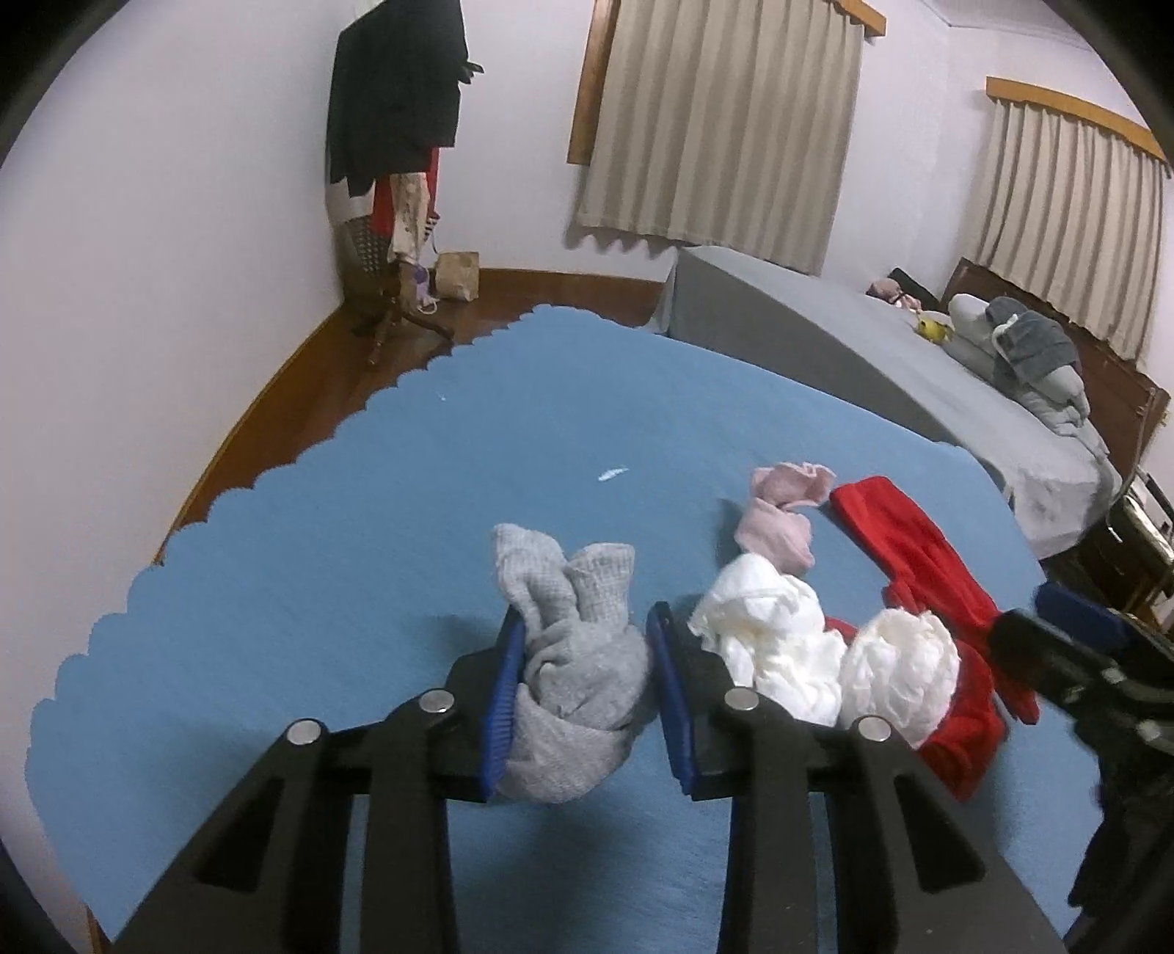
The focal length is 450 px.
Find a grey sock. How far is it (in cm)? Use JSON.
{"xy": [585, 680], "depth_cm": 9.0}
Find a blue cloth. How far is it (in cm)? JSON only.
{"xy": [328, 591], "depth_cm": 16.6}
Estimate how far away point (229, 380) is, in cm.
73.5
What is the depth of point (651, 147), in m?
1.684
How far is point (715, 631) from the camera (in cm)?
16.0
